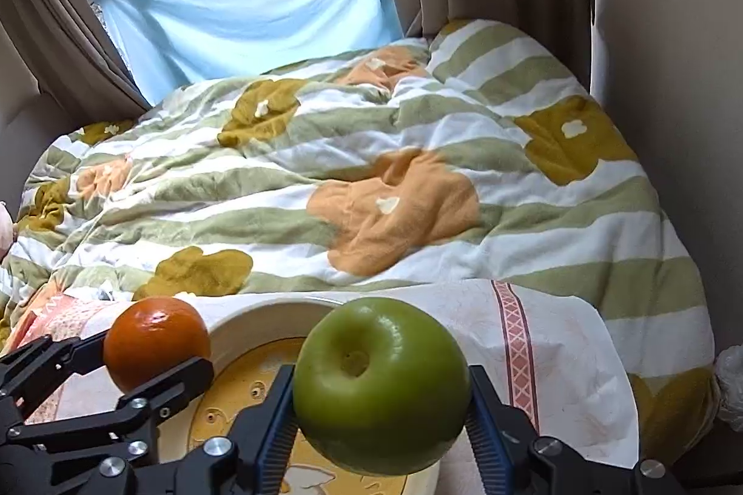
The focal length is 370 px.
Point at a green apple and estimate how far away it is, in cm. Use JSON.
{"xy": [380, 376], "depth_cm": 8.5}
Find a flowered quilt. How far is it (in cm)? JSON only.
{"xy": [458, 154], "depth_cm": 58.1}
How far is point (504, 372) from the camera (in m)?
0.221
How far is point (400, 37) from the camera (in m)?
1.108
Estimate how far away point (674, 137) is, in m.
0.604
